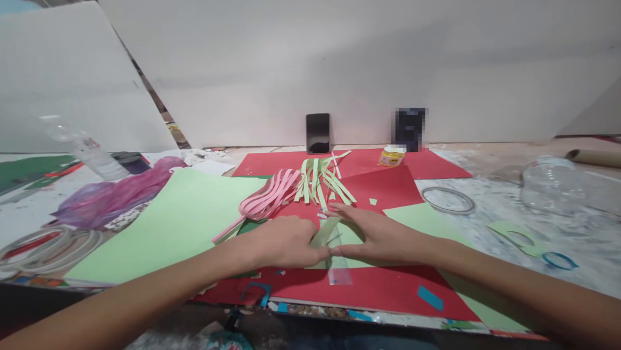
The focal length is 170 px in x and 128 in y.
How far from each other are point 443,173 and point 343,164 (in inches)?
9.49

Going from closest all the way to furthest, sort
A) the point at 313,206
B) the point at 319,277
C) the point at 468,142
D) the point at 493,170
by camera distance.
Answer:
1. the point at 319,277
2. the point at 313,206
3. the point at 493,170
4. the point at 468,142

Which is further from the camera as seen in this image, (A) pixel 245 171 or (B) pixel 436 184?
(A) pixel 245 171

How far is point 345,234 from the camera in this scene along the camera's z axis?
287 millimetres

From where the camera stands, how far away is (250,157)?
0.56 metres

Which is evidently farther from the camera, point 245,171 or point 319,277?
point 245,171

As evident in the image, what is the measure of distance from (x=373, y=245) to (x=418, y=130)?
0.45m

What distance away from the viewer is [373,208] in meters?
0.34

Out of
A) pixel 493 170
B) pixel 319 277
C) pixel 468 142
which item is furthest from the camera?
pixel 468 142

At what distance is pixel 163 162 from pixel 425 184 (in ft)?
2.19

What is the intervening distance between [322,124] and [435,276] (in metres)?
0.50

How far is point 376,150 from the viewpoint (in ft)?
1.80

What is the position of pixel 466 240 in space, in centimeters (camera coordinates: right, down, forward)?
(24.1, 13.5, 27.8)

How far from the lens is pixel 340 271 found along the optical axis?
9.11 inches

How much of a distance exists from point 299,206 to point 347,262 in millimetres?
148

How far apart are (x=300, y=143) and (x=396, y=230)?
489 mm

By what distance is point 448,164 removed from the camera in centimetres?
47.0

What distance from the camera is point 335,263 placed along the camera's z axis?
24.1 centimetres

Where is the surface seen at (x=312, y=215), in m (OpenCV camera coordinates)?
(0.003, 0.103, 0.316)

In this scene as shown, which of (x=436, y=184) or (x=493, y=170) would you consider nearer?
(x=436, y=184)

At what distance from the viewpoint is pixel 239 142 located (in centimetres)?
62.7

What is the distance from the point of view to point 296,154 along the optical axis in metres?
0.59

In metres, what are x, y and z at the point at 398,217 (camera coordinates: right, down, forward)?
(0.159, 0.102, 0.315)
